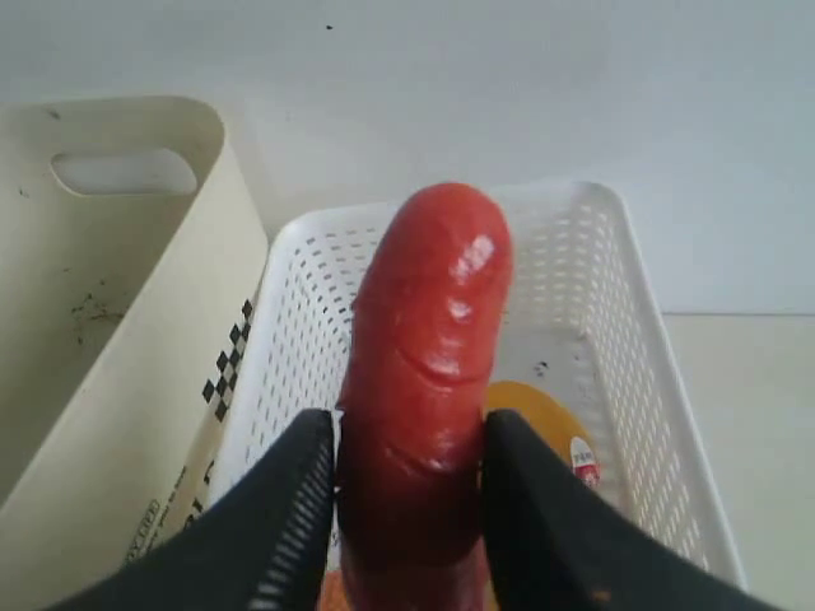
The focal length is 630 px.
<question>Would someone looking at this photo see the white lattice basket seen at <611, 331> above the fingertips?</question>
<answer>Yes.</answer>
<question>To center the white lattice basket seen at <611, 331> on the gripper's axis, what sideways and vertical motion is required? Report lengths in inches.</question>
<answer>Move 3.4 inches right and 1.5 inches down.</answer>
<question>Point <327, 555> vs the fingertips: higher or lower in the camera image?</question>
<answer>In the camera image, point <327, 555> appears lower than the fingertips.</answer>
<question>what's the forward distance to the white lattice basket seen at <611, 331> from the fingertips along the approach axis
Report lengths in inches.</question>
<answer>5.4 inches more.</answer>
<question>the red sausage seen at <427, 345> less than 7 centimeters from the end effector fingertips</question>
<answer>Yes.</answer>
